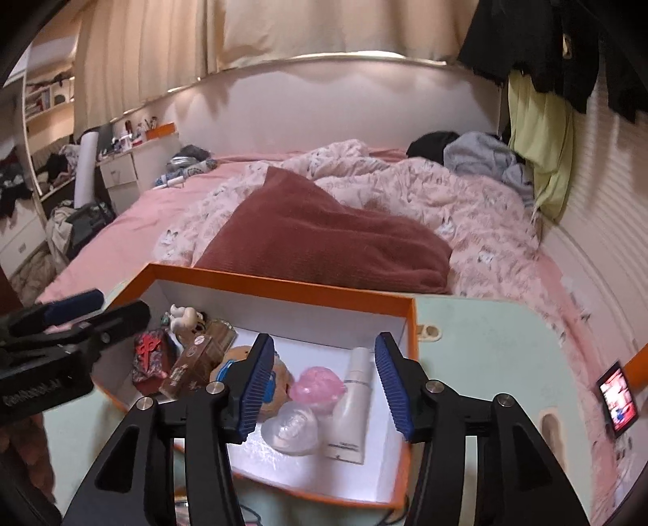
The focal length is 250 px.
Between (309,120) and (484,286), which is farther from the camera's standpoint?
(309,120)

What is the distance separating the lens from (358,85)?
0.930 metres

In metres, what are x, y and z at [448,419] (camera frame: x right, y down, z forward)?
(0.035, 0.041, 0.056)

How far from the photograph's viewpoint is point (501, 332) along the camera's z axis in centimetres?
19.9

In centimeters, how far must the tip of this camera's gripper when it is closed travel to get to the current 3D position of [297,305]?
5.8

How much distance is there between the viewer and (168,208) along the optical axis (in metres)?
0.889

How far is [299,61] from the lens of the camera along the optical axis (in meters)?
0.885

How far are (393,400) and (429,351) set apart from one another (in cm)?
13.4

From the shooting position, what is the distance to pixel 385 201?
1.757 ft

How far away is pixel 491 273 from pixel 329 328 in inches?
17.68

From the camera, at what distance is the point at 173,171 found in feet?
3.841

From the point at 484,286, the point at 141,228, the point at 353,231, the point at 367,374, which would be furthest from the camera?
the point at 141,228

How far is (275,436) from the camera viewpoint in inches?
5.45

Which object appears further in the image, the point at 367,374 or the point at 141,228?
the point at 141,228

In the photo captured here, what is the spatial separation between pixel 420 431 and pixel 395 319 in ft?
0.360

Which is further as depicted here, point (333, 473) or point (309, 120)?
point (309, 120)

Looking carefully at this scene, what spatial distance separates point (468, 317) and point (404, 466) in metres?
0.186

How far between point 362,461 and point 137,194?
153.2cm

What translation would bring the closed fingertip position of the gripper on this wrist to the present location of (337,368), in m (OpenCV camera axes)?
(0.010, 0.037, 0.056)

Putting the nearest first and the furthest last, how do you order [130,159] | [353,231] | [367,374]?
[367,374] < [353,231] < [130,159]

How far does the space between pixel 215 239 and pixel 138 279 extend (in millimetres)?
160

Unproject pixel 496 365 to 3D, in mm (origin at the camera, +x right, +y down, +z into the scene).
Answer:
(153, 80, 173)

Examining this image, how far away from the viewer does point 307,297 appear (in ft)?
0.574

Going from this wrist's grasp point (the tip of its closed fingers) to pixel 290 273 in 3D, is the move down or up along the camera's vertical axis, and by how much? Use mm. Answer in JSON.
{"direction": "up", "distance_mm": 39}

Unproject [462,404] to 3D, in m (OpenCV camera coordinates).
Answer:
(0.046, 0.043, 0.066)

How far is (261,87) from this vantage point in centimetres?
99.6

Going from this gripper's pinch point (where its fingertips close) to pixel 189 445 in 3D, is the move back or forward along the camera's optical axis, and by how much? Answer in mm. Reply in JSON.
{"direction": "back", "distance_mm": 82}
